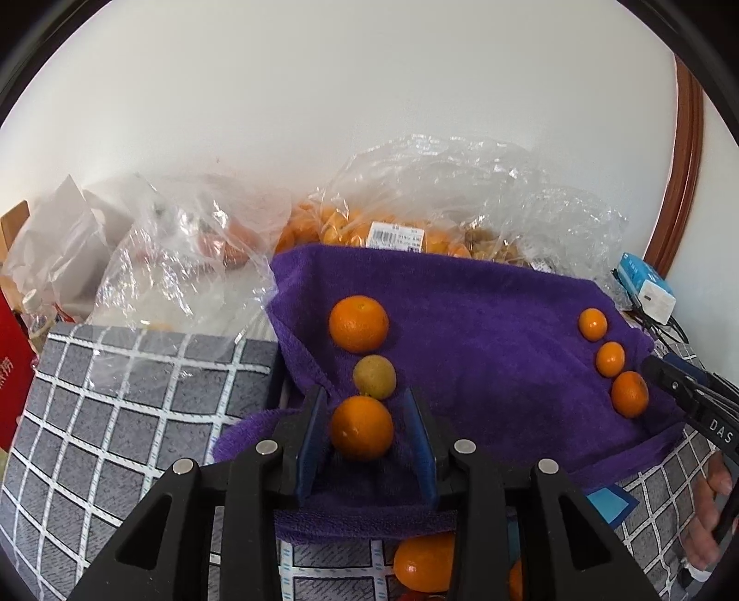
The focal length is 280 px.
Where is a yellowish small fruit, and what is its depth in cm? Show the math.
Location: (374, 377)
Opposite edges: (353, 370), (396, 383)
Size in pixels = √((396 − 353)² + (383 − 370)²) = 45 px
Physical size ≈ 2.6 cm
Depth = focal length × physical size / size in pixels = 280 × 2.6 / 45 = 16.2 cm
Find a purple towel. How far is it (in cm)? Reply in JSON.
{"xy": [485, 332], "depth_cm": 21.9}
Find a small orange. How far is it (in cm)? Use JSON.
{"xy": [361, 428], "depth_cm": 12.2}
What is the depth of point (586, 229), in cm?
30.0
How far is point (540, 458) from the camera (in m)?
0.135
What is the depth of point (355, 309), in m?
0.180
